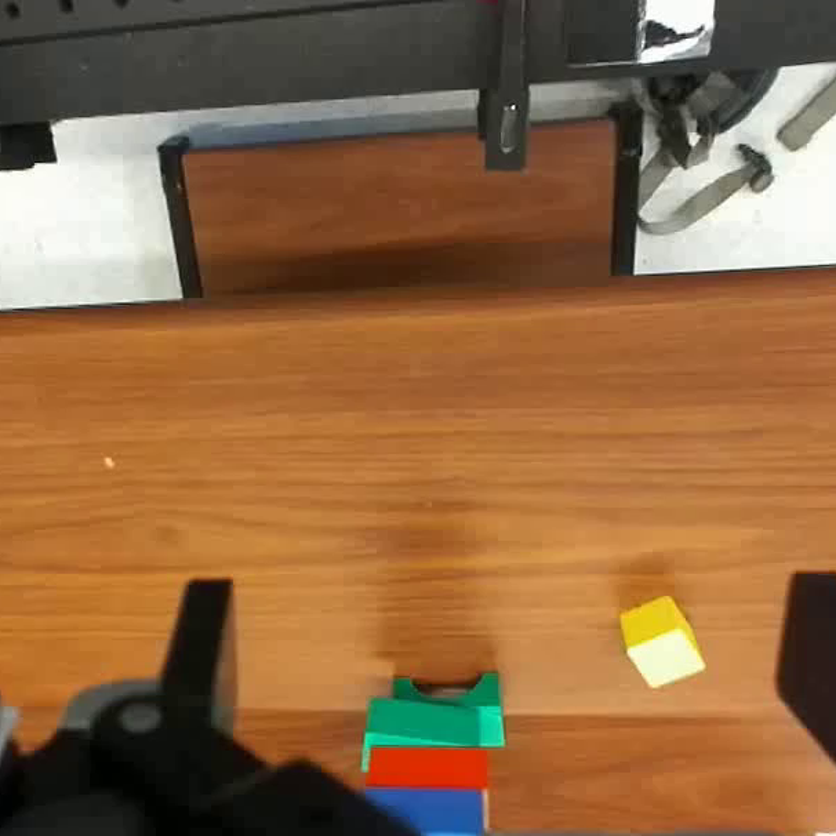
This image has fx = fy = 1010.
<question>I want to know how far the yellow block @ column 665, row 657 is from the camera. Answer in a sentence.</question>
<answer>In camera coordinates, the yellow block @ column 665, row 657 has a depth of 51.8 cm.</answer>
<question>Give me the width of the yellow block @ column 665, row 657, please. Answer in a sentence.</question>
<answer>To grasp the yellow block @ column 665, row 657, the gripper must open about 3.3 cm.</answer>
